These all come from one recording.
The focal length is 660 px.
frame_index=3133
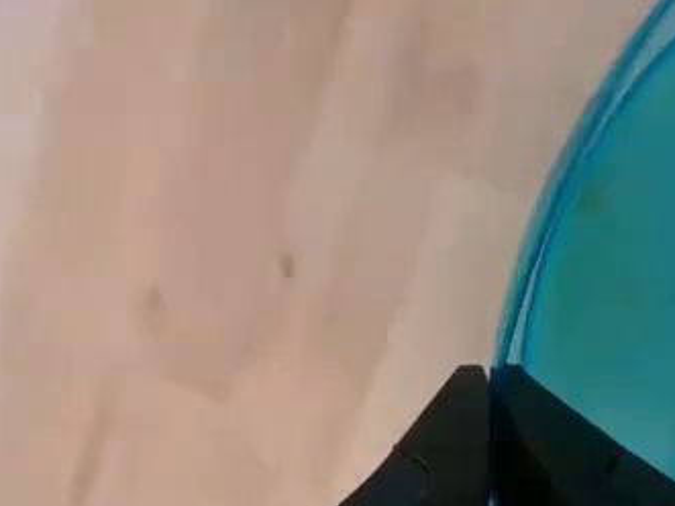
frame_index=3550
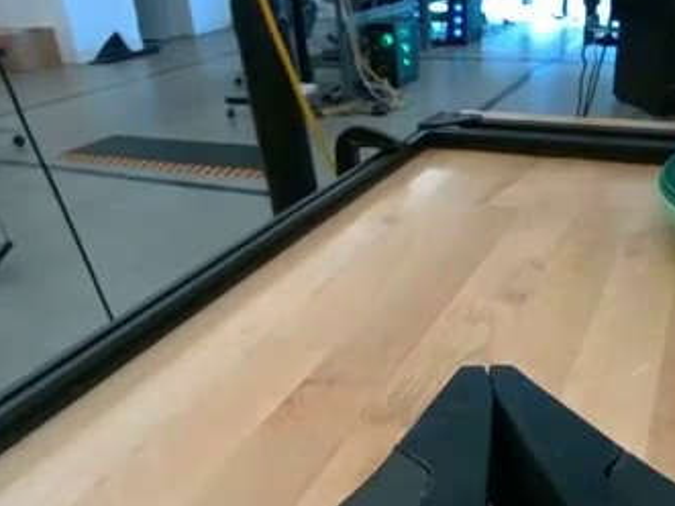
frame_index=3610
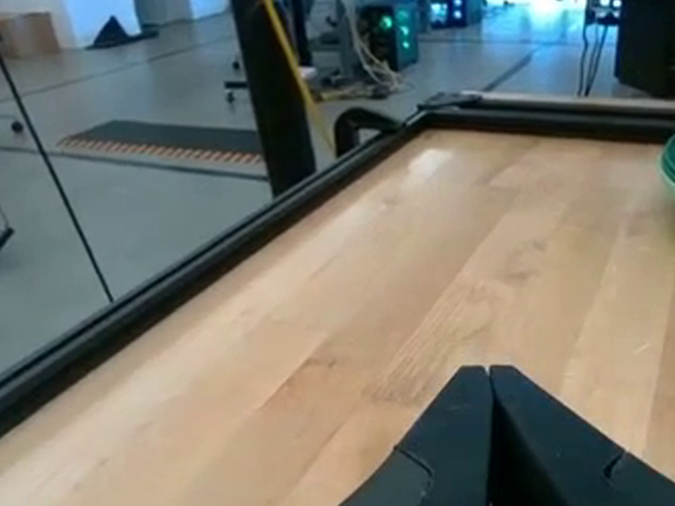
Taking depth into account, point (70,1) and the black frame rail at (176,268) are five hundred ninety-nine centimetres apart.
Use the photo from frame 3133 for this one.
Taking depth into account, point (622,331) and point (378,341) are eight centimetres apart.
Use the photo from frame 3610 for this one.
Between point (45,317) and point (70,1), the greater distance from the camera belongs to point (70,1).
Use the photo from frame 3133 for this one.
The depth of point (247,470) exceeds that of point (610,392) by four centimetres.
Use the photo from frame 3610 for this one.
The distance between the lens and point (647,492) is six centimetres.
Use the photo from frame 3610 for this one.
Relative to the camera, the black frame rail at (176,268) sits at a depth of forty-seven centimetres.
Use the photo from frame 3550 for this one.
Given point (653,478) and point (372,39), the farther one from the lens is point (372,39).
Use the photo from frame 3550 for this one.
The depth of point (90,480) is thirty-three centimetres.
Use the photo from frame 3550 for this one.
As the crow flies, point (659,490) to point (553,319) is thirty-six centimetres.
